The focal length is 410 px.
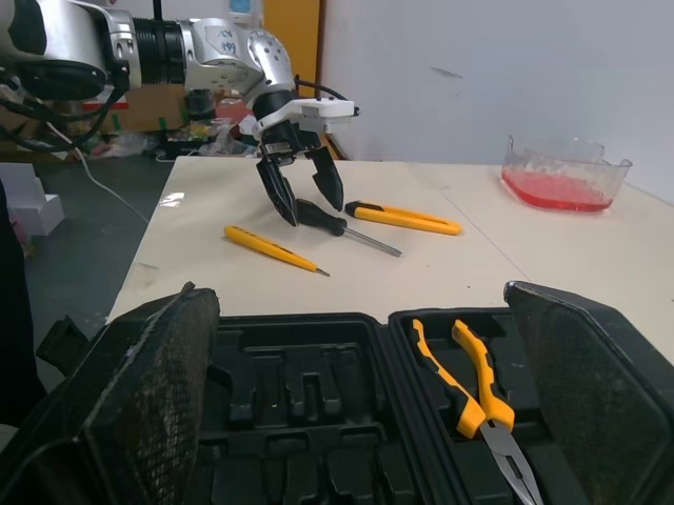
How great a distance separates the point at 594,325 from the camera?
6.8 centimetres

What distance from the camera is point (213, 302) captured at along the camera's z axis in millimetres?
99

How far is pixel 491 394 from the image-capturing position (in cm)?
25.3

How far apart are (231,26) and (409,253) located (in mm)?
287

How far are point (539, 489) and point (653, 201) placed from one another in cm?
65.1

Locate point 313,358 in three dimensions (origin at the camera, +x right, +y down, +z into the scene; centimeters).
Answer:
(-1.6, 7.4, 27.9)

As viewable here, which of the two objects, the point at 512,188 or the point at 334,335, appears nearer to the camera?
the point at 334,335

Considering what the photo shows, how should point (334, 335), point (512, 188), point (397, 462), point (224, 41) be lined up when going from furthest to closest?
point (512, 188), point (224, 41), point (334, 335), point (397, 462)

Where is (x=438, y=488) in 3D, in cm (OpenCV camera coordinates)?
(5.0, 11.8, 20.0)

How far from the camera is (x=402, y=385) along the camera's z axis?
0.254 m

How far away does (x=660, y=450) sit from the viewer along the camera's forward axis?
0.178ft

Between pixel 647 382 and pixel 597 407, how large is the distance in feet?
0.036

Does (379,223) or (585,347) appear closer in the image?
(585,347)

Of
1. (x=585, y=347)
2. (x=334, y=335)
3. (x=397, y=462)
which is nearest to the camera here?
(x=585, y=347)

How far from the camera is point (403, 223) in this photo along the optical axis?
51.4cm

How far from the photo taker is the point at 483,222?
1.810ft

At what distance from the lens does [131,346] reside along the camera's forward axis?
0.064 metres

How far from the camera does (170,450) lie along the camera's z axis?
2.59 inches

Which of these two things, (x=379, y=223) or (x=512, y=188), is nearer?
(x=379, y=223)

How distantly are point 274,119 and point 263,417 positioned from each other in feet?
0.928

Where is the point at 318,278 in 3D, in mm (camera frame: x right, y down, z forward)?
(-17, 28, 402)

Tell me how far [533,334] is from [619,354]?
25mm

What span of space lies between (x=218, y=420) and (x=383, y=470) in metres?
0.100
